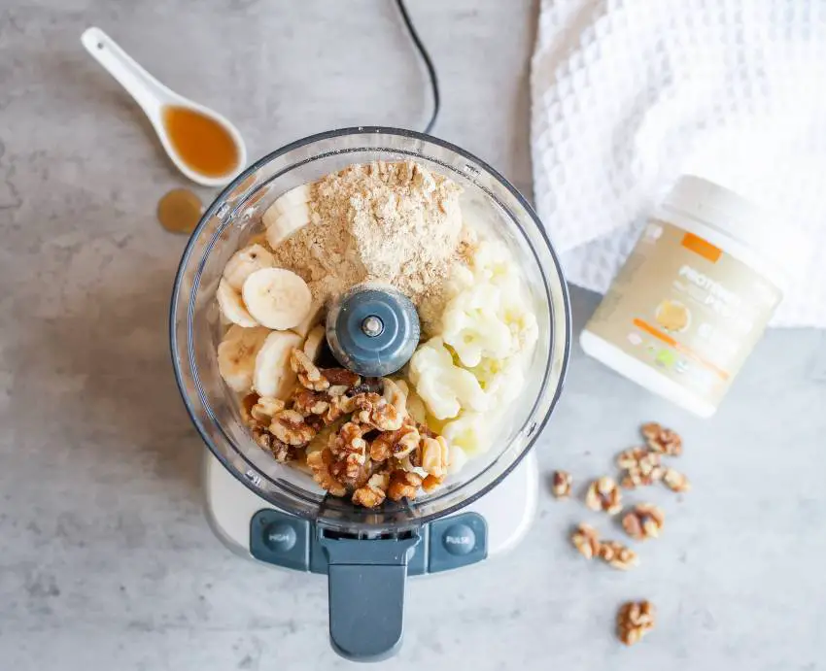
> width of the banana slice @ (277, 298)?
3.2cm
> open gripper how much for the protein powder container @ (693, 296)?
8.0cm
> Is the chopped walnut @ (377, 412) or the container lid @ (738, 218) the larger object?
The container lid
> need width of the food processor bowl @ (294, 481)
18.9cm
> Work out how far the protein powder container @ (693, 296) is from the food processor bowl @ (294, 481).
22.7cm
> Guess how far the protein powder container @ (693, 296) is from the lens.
59.0cm
